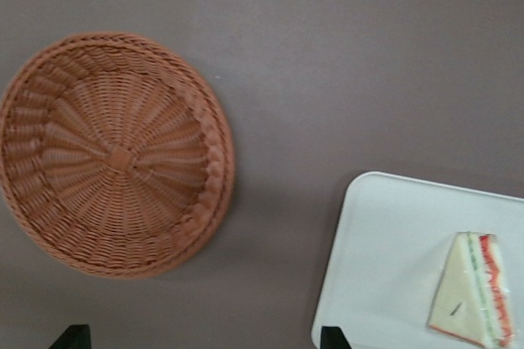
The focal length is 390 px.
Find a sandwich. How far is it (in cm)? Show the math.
Position in the image: (476, 288)
Edges: (467, 341), (495, 237)
Size in the image = √((495 − 467)² + (341 − 237)²) = 108 px
Real size ≈ 14.9 cm
Depth = focal length × real size ÷ size in the image = 390 × 14.9 ÷ 108 = 53.8 cm
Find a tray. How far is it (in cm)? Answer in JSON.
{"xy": [387, 250], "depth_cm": 52.3}
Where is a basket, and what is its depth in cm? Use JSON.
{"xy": [114, 154], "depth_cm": 50.1}
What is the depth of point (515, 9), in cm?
45.1
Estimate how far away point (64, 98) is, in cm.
49.0
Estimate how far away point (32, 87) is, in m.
0.458
